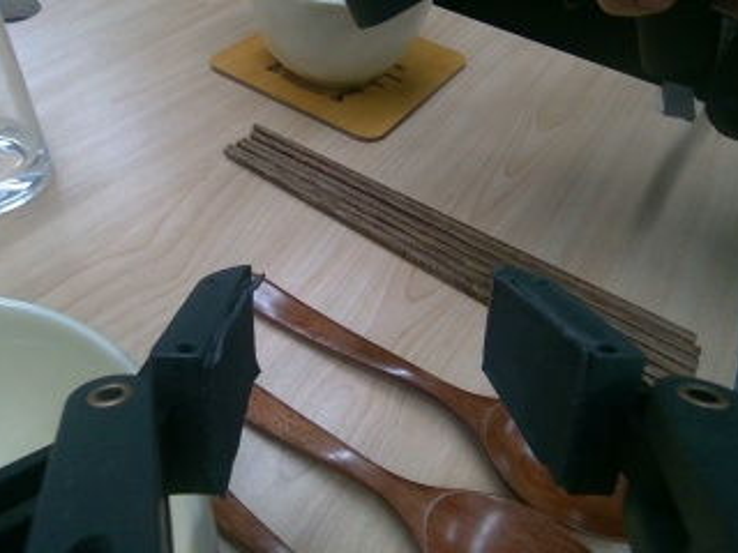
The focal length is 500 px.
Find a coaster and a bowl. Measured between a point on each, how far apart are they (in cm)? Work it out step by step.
Coaster: pixel (363, 109), depth ≈ 31.9 cm
Bowl: pixel (337, 54), depth ≈ 29.4 cm
Offset across the image ≈ 3.0 cm
Depth offset = 31.9 - 29.4 = 2.5 cm
Straight-line distance = √(offset across the image² + depth offset²) = √(3.0² + 2.5²) = 3.9 cm
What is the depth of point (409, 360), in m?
0.211
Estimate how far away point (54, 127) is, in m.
0.290
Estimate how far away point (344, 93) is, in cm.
32.9
